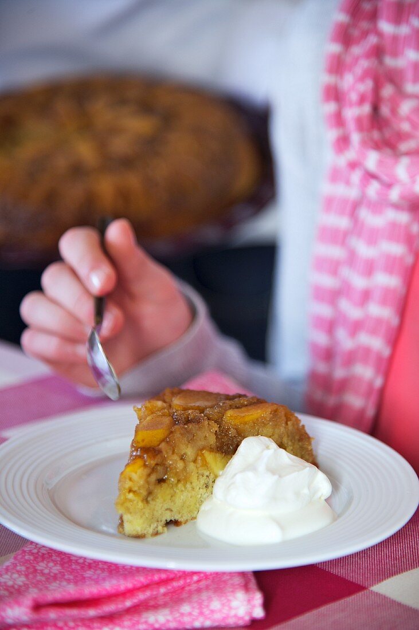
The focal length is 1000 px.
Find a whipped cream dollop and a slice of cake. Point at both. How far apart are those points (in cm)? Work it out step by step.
Whipped cream dollop: at (266, 496), depth ≈ 51.4 cm
Slice of cake: at (192, 452), depth ≈ 53.8 cm
Difference across the image ≈ 4.3 cm
Depth difference = 53.8 − 51.4 = 2.4 cm
Straight-line distance = √(difference across the image² + depth difference²) = √(4.3² + 2.4²) = 4.9 cm
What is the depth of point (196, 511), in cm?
53.8
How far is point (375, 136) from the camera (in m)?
0.774
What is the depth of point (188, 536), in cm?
51.7
